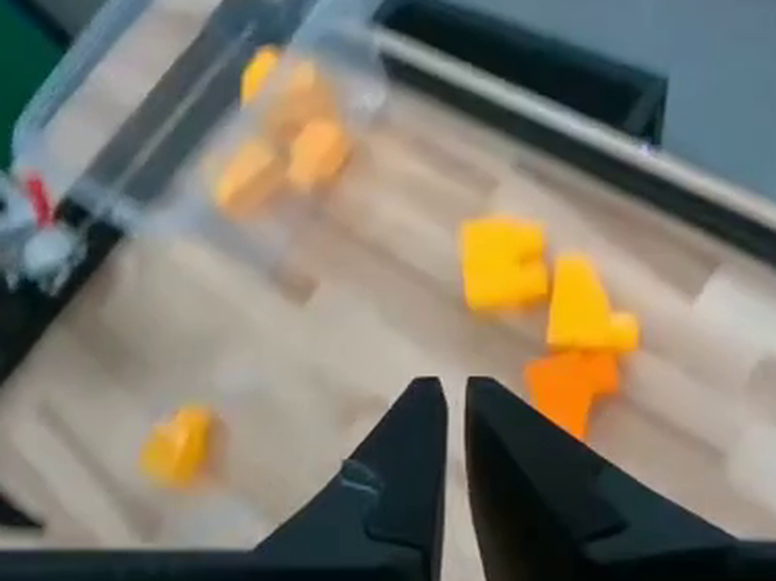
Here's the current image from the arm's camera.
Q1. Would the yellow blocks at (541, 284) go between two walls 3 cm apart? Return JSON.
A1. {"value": false}

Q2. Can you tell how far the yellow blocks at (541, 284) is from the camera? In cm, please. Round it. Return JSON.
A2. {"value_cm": 47}

